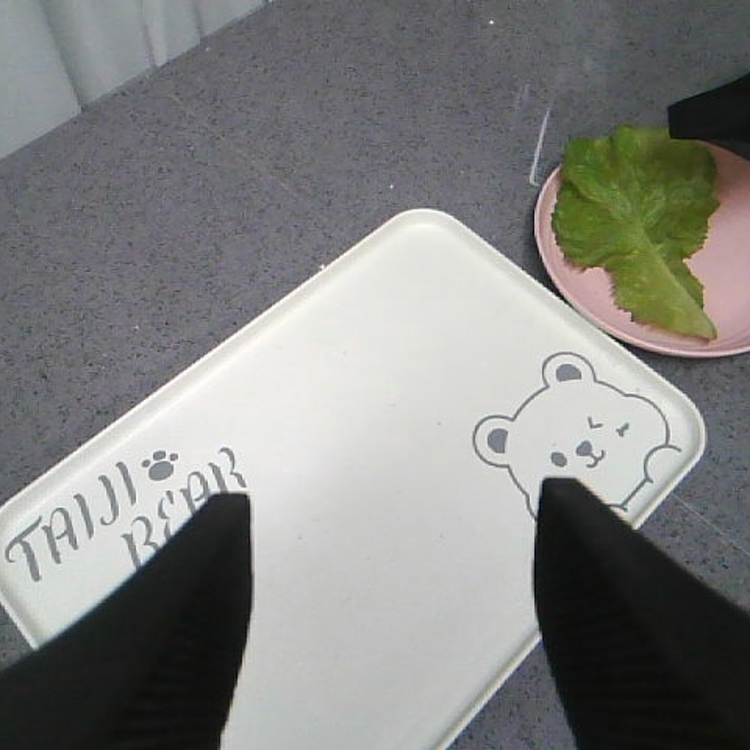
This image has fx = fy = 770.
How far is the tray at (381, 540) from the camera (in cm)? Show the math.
Physical span ≈ 26.5 cm
Endpoints: (188, 371), (519, 661)
Span in the image = sqrt((519 - 188)^2 + (661 - 371)^2) = 440 px
Distance from the camera = focal length * physical span / span in the image = 770 * 26.5 / 440 = 46.4 cm
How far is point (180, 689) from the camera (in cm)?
8.3
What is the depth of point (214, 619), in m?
0.096
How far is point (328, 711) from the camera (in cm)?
40.5
